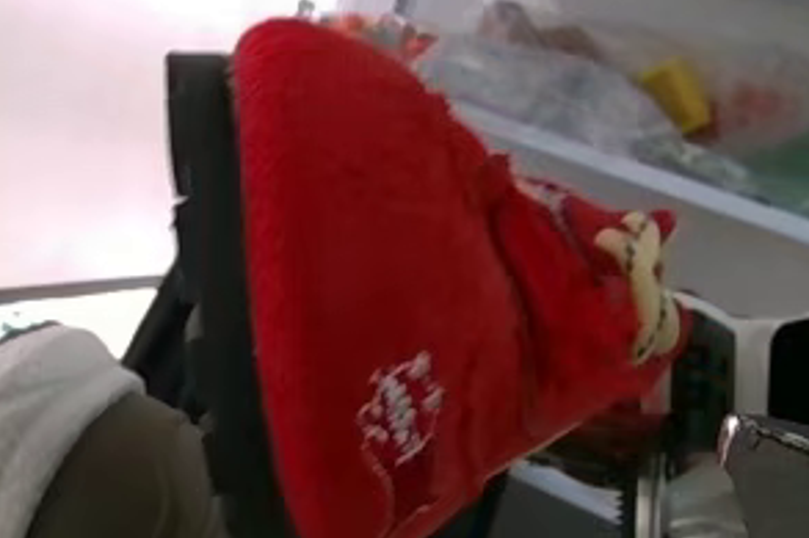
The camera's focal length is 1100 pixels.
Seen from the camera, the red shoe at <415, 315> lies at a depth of 14 centimetres.
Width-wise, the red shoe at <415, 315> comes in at 6 centimetres.
